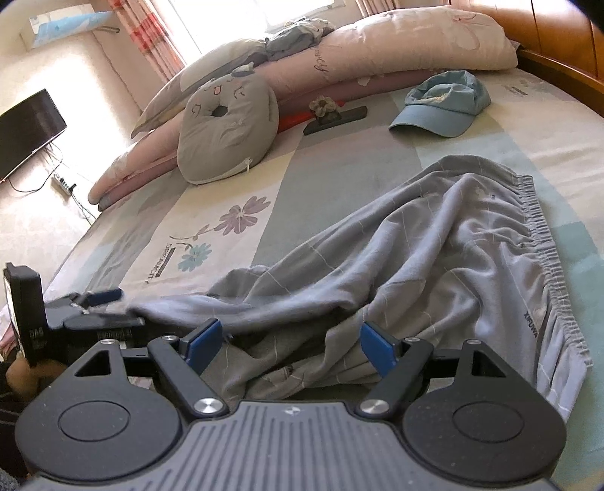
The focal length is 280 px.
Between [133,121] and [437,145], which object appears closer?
[437,145]

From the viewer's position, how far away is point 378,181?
377 millimetres

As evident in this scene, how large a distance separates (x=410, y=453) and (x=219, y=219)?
0.51 meters

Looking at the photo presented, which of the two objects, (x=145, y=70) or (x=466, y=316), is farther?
(x=145, y=70)

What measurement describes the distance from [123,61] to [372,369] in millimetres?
3103

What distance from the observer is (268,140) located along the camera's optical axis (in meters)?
0.62

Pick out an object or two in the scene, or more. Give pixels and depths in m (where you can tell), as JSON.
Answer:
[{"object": "grey cushion", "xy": [226, 128], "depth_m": 0.622}, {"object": "bed", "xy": [339, 159], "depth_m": 0.467}, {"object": "elastic waistband", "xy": [543, 257]}, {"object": "blue cap", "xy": [442, 108], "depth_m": 0.399}, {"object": "grey trousers", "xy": [433, 257], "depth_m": 0.219}]

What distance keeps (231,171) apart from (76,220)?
167.8 centimetres

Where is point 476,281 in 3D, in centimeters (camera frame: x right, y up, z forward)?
(14.9, -1.8, 19.6)

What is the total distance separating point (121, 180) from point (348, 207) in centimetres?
117.1

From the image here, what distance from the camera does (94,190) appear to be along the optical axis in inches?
45.56

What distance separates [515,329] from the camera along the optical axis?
6.27 inches

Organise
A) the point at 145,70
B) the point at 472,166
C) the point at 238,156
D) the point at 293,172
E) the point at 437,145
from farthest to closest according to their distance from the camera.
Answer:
the point at 145,70 > the point at 238,156 > the point at 293,172 > the point at 437,145 > the point at 472,166

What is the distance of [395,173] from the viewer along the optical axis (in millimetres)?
375

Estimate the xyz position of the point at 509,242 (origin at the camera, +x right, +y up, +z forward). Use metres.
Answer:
(0.198, 0.016, 0.204)

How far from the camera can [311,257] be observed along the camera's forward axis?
29.3 cm

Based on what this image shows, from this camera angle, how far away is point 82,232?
5.190 feet

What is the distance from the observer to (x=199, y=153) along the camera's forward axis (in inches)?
25.88
